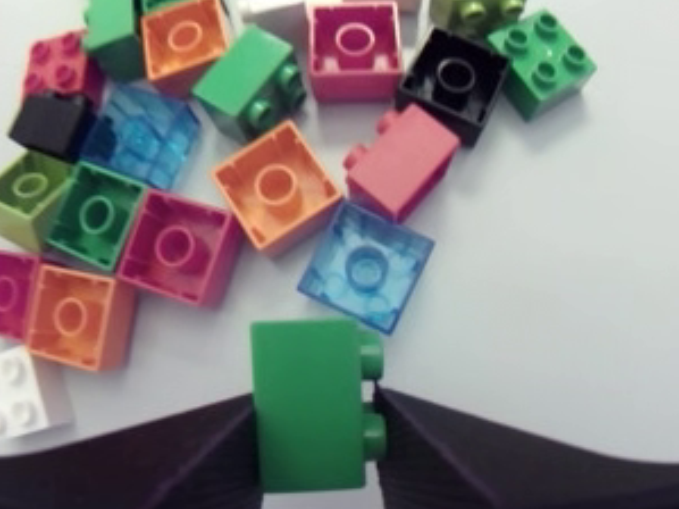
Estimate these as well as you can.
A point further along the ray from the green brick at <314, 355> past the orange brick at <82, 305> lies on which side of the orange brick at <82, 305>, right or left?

left

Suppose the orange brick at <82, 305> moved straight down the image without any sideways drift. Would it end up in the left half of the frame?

yes

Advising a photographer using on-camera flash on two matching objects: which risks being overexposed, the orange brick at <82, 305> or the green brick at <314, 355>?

the green brick

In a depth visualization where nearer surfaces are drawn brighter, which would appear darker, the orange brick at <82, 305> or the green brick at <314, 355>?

the orange brick

